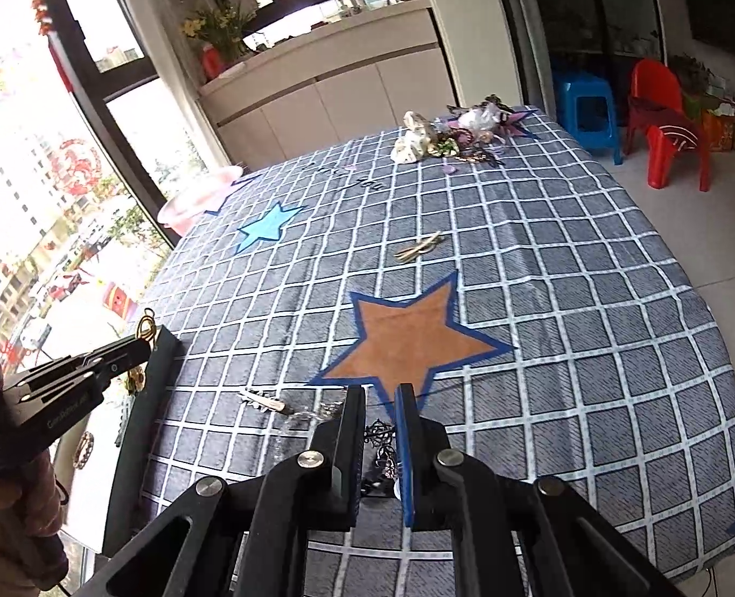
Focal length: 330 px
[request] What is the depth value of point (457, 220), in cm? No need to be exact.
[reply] 35 cm
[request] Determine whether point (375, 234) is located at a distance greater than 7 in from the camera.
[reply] yes
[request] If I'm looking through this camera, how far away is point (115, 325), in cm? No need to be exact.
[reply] 98 cm
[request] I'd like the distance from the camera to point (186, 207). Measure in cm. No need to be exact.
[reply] 126 cm
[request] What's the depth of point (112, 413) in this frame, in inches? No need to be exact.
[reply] 13 in
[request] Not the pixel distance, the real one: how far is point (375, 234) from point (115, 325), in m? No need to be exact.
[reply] 1.14 m
